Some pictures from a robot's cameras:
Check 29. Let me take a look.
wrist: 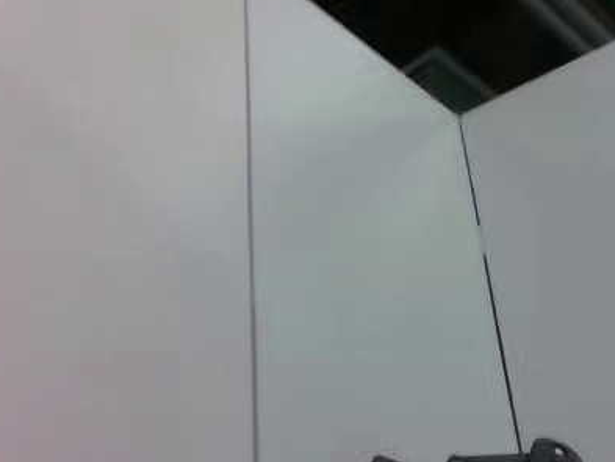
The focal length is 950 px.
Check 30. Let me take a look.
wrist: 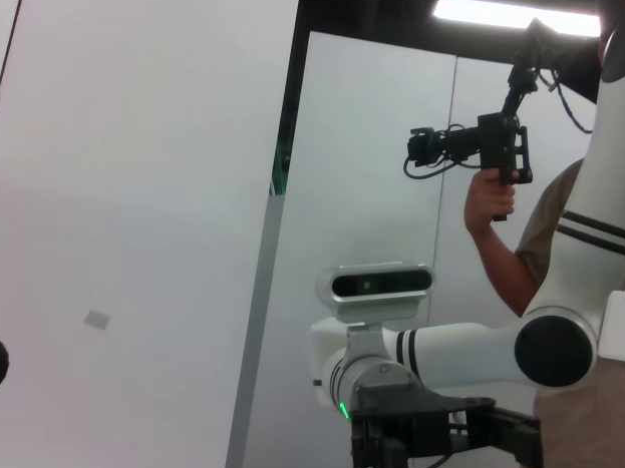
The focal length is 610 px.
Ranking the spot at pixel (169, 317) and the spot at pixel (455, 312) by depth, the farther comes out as the spot at pixel (455, 312).
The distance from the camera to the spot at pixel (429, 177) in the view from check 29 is 104.9 cm.
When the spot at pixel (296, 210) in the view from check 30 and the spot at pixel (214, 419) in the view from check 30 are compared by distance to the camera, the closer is the spot at pixel (214, 419) in the view from check 30.
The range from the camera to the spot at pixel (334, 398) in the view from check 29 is 76.7 cm.
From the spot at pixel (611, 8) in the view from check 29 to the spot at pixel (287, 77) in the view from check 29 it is 163.0 cm.
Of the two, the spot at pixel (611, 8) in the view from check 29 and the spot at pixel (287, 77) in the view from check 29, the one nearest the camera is the spot at pixel (287, 77) in the view from check 29.
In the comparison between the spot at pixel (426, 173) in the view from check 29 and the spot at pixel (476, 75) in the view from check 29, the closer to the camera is the spot at pixel (426, 173) in the view from check 29.
